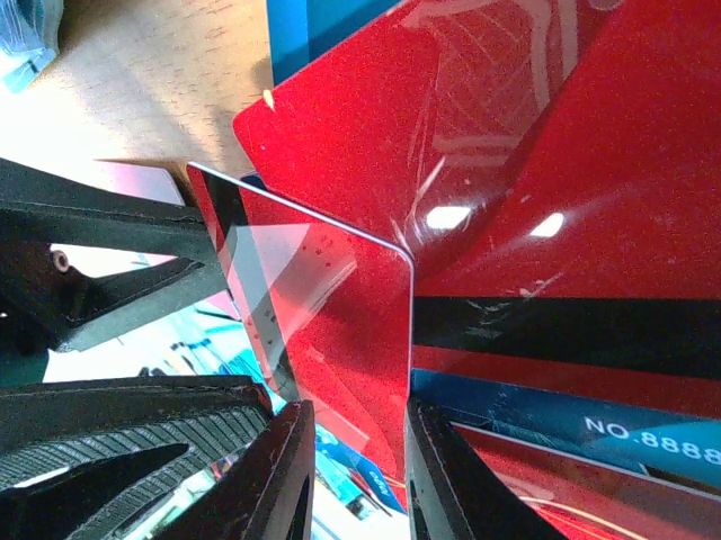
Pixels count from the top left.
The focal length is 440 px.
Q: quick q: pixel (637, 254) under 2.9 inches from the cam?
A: yes
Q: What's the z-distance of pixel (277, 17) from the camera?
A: approx. 6.2 centimetres
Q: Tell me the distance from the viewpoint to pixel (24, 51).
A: approx. 12.1 centimetres
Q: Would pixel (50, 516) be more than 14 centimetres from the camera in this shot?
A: no
